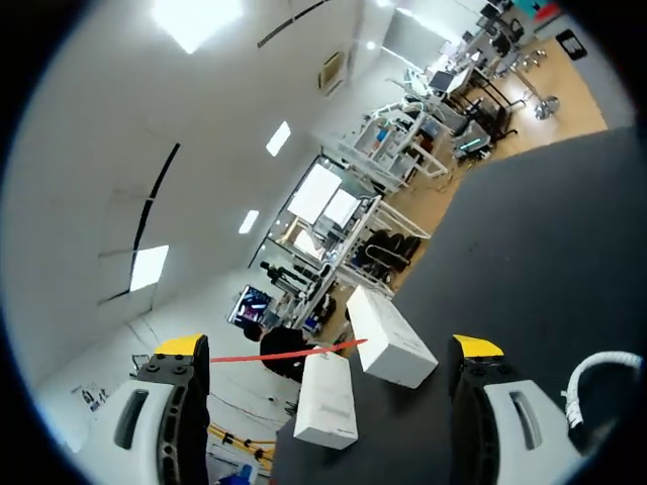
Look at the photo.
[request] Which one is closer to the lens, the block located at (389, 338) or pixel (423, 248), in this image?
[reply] The block located at (389, 338)
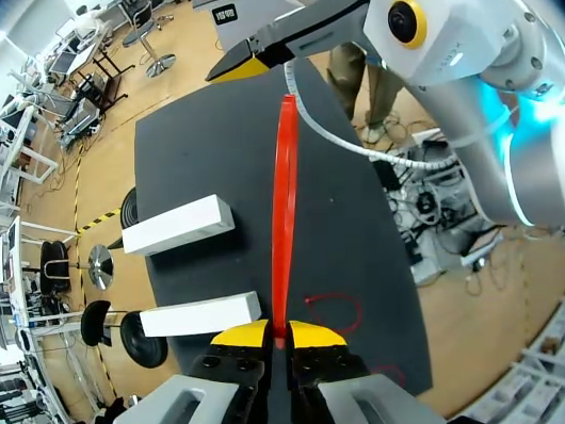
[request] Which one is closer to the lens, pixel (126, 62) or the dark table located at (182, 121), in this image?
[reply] The dark table located at (182, 121)
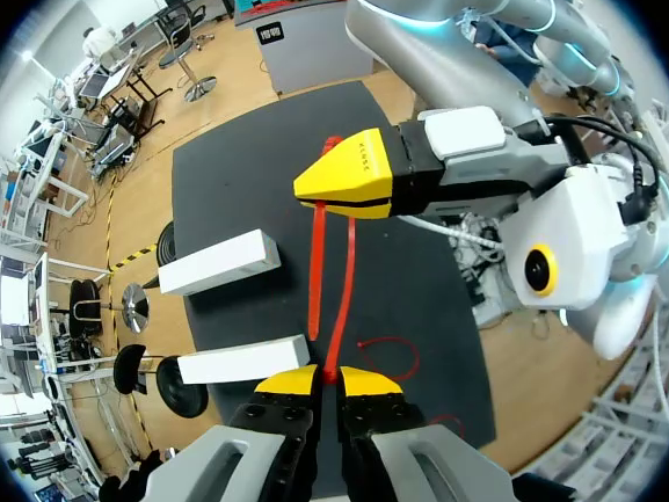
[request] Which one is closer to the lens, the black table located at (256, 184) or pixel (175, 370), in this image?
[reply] The black table located at (256, 184)
